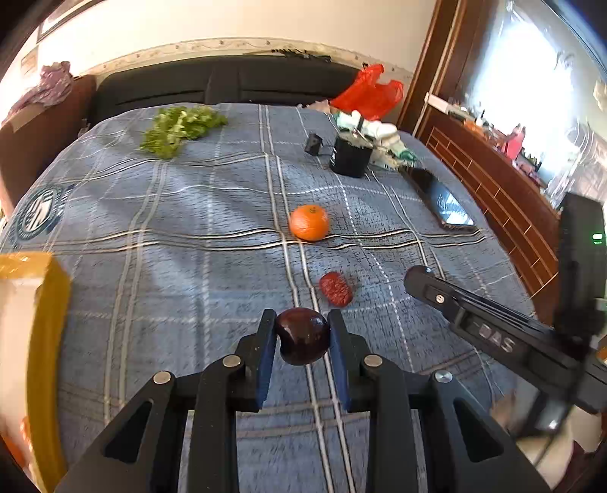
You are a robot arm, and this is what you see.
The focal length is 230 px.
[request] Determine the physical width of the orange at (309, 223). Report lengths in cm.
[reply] 4
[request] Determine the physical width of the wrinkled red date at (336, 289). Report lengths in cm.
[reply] 2
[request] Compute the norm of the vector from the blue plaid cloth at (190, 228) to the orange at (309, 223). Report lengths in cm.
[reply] 12
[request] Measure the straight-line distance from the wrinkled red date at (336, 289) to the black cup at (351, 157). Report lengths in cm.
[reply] 20
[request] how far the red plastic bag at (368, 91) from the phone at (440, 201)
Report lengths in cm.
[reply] 83
